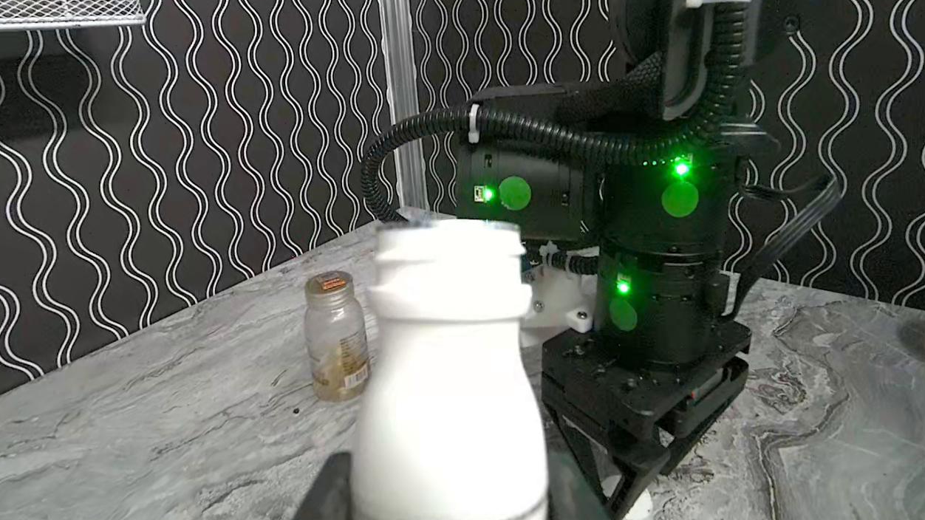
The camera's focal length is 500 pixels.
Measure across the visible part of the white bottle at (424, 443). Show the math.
Real size ≈ 3.0 cm
Opposite edges: (355, 443), (544, 443)
Apparent size = 544 - 355 = 189 px
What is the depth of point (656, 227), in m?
0.218
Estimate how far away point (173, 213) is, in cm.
61.7
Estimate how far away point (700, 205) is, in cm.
20.9
